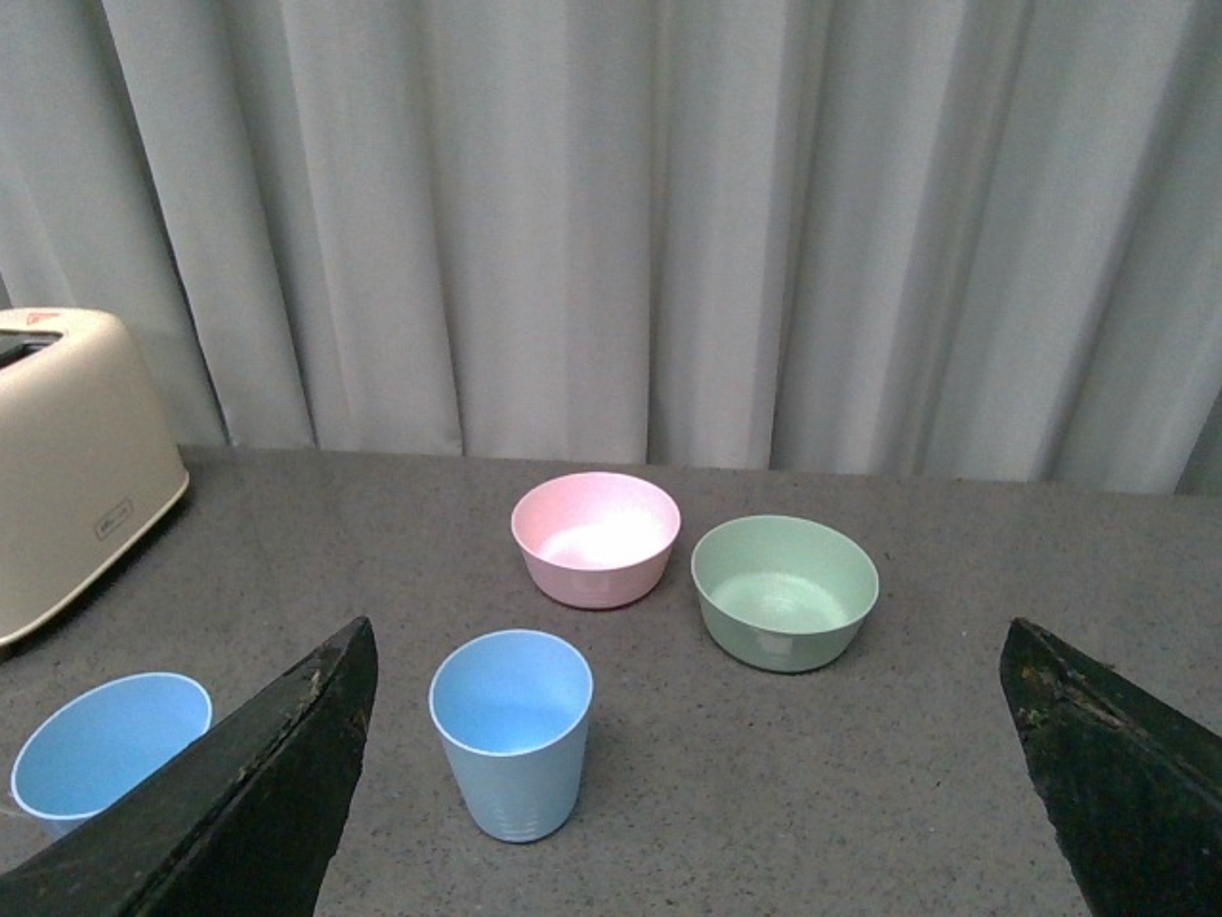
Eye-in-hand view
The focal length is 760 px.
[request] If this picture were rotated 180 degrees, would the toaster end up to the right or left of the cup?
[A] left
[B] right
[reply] B
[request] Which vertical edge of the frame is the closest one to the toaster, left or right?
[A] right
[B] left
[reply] B
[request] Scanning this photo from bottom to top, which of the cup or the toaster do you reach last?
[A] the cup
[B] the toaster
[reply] B
